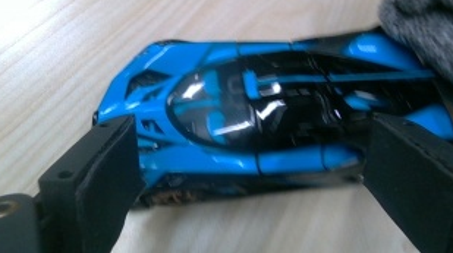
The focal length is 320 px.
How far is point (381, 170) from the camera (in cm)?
8.8
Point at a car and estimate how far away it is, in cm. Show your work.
Location: (252, 110)
Edges: (279, 42), (296, 187)
Span in the image = √((296 - 279)² + (187 - 42)²) = 146 px
Actual span ≈ 6.2 cm
Distance from the camera = focal length · actual span / span in the image = 320 · 6.2 / 146 = 13.6 cm
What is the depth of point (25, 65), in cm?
15.8
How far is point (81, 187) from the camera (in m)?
0.063
